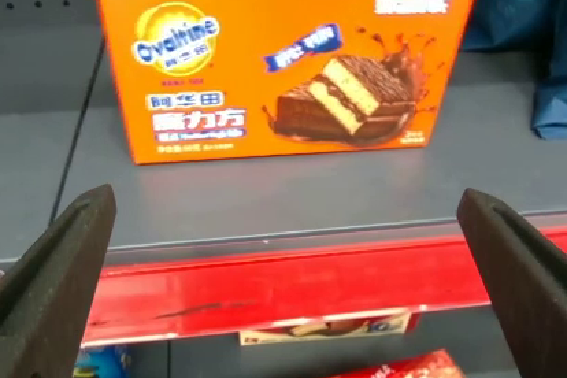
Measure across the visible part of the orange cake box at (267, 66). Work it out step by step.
Real size: about 18.1 cm
Endpoints: (112, 66), (451, 66)
Apparent size = 451 - 112 = 339 px
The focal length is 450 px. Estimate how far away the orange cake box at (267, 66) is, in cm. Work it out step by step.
Depth = focal length * real size / apparent size = 450 * 18.1 / 339 = 24.0 cm
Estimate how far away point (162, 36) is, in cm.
21.9
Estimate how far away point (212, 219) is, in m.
0.233
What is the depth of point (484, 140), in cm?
28.6
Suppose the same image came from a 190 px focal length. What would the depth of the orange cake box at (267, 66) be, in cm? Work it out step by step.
Depth = focal length * real size / apparent size = 190 * 18.1 / 339 = 10.1 cm
